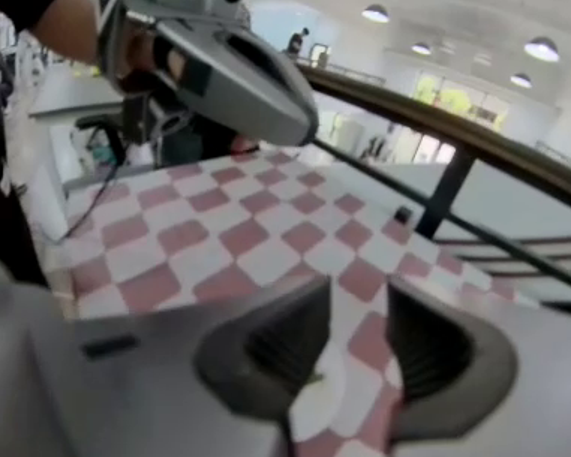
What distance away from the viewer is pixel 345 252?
1.412ft

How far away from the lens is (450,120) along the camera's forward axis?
361mm

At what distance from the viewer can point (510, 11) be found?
4.837 ft

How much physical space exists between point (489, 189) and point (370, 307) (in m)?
1.84

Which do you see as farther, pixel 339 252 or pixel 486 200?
pixel 486 200

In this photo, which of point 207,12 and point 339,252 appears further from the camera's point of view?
point 339,252

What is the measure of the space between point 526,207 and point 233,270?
211.0 cm

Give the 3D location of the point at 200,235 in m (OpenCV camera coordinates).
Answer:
(-0.153, 0.016, 0.425)

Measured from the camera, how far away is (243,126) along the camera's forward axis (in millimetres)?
122

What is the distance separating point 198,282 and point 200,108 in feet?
0.94

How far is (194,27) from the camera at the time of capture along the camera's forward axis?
10.9 centimetres

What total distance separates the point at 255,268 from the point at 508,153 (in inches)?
21.23

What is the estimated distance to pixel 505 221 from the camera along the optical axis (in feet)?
4.31

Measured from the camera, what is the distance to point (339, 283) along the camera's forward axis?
377 mm

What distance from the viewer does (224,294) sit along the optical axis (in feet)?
1.14

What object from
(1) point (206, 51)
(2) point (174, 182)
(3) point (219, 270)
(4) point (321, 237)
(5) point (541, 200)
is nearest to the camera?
(1) point (206, 51)

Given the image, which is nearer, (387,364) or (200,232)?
(387,364)

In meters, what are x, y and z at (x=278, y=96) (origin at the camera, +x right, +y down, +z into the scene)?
(-0.008, -0.072, 0.114)

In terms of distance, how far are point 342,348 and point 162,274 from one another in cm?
27.7

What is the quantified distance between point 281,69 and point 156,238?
1.215ft

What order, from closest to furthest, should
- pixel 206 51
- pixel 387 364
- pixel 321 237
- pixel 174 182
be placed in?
1. pixel 206 51
2. pixel 387 364
3. pixel 321 237
4. pixel 174 182

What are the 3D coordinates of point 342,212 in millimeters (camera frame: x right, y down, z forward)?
(131, -36, 521)

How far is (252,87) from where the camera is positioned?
10.7cm
